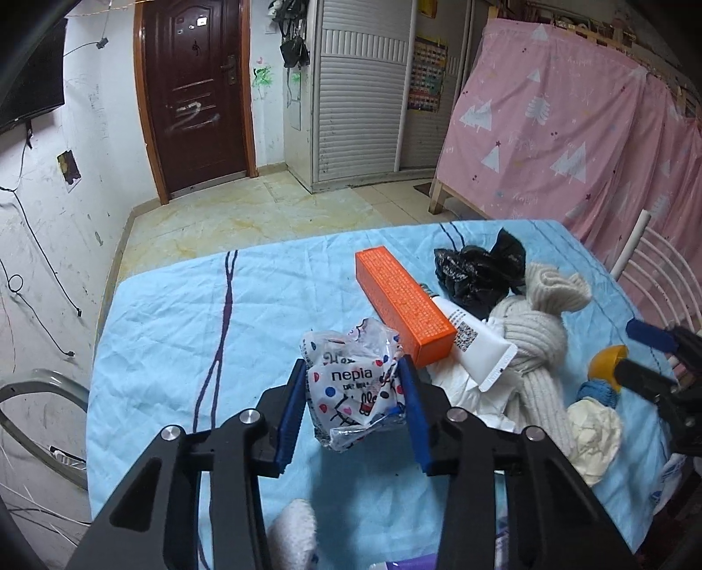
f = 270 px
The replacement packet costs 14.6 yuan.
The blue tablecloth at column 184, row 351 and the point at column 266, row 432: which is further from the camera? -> The blue tablecloth at column 184, row 351.
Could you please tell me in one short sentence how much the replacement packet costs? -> The replacement packet costs 14.6 yuan.
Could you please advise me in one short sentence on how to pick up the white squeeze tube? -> Grip it gently around the body so that its contents aren't squeezed out.
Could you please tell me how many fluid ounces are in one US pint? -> 16 US fluid ounces
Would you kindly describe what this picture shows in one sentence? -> A two-fingered gripper is at a small nepia packet on a cloth-covered table with assorted items, in a room with a dark door and a hanging patterned curtain.
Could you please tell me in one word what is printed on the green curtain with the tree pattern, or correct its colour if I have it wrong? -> Pink
